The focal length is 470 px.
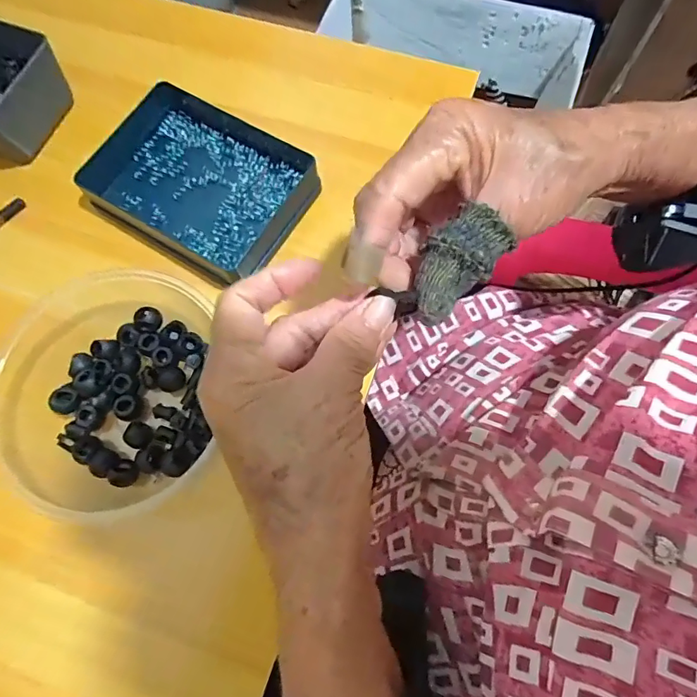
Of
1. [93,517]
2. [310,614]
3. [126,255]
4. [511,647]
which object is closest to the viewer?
[310,614]

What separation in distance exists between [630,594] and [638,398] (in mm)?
74

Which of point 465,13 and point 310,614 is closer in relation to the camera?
point 310,614

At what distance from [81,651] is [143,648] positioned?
0.039 meters

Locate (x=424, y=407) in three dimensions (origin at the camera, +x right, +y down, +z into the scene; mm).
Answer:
(52, 41, 329)

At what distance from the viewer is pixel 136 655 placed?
27.4 centimetres

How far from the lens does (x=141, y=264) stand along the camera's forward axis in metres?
0.356

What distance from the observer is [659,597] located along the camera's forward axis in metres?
0.167

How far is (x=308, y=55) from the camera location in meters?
0.399

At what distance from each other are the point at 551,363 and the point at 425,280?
0.119 metres

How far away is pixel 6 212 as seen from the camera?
1.206 ft

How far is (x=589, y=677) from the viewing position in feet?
0.546

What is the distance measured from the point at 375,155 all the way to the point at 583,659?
13.30 inches

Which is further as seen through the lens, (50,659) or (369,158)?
(369,158)

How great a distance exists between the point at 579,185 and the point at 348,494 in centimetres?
16.8

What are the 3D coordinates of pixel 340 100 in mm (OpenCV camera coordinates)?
(-6, -203, 390)

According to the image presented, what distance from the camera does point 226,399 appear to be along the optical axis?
0.187 m

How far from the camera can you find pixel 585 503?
0.179 m

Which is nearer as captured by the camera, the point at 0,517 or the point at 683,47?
the point at 0,517

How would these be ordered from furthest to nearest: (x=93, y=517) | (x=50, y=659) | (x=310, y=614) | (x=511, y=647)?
1. (x=50, y=659)
2. (x=93, y=517)
3. (x=511, y=647)
4. (x=310, y=614)

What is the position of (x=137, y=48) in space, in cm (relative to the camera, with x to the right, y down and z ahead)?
(-18.3, -26.1, 41.3)

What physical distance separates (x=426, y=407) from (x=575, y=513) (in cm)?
15.3

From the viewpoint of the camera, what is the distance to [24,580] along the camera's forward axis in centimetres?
29.3
